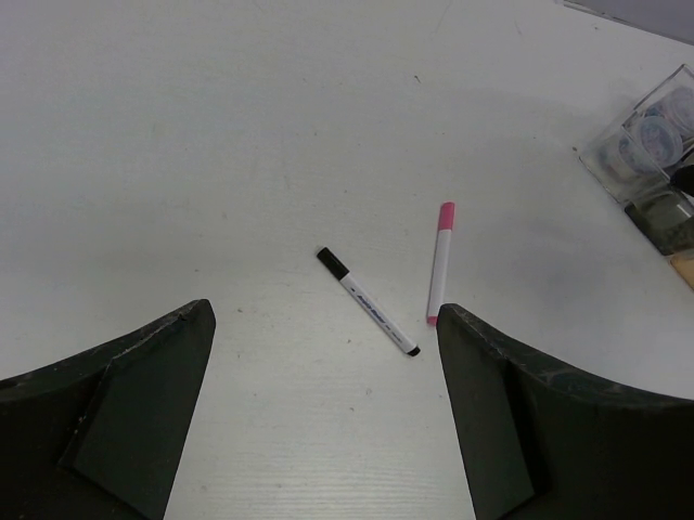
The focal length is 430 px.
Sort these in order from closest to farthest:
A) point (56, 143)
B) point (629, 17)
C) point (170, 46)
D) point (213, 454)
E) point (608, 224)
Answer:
1. point (213, 454)
2. point (56, 143)
3. point (170, 46)
4. point (608, 224)
5. point (629, 17)

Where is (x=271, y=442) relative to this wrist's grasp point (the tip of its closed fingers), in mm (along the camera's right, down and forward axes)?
(-46, 119, 173)

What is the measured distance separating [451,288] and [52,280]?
1.081 ft

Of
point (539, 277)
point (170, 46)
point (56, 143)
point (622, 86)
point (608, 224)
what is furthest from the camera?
point (622, 86)

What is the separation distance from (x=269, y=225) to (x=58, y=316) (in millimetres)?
172

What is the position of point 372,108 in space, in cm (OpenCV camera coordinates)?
(3.4, -15.6, 42.8)

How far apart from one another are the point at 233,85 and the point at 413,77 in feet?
0.626

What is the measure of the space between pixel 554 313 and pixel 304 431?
0.896 ft

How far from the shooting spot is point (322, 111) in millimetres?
411

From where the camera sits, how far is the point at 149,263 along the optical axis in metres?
0.332

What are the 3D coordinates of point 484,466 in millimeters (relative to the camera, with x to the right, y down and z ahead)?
(35, 49, 102)

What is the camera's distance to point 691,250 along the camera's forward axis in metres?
0.457

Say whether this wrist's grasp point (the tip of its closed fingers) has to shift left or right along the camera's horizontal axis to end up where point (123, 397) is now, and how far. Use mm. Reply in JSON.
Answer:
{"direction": "left", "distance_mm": 40}

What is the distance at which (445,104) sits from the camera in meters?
0.456

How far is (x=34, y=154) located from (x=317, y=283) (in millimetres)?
245

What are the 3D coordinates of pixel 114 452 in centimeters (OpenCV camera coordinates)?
(-4.5, 3.8, 8.5)

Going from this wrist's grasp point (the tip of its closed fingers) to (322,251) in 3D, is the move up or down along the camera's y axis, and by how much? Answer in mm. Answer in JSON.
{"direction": "up", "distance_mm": 27}

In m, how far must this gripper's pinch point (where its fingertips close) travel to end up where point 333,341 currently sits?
0.212

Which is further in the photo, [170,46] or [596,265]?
[596,265]

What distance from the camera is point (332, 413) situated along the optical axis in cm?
34.1

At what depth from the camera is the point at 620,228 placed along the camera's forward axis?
0.480 m

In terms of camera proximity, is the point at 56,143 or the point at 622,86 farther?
the point at 622,86

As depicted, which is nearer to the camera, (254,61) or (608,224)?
(254,61)

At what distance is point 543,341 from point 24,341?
437 millimetres

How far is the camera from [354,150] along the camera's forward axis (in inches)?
16.12

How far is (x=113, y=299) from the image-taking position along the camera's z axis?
1.045 feet

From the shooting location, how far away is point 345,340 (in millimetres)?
359
